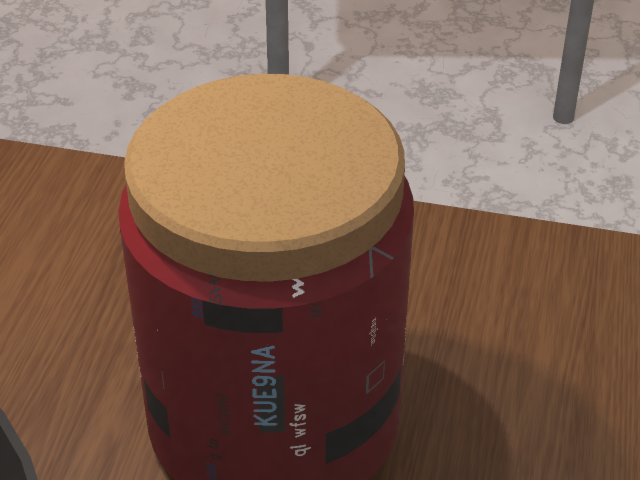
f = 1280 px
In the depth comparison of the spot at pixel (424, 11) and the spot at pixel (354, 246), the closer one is the spot at pixel (354, 246).
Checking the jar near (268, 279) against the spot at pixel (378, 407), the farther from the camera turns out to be the spot at pixel (378, 407).
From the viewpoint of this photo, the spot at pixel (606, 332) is 48.6 cm away.
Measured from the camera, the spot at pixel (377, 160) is 36.8 cm away.
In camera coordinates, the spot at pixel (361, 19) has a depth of 188.4 cm.
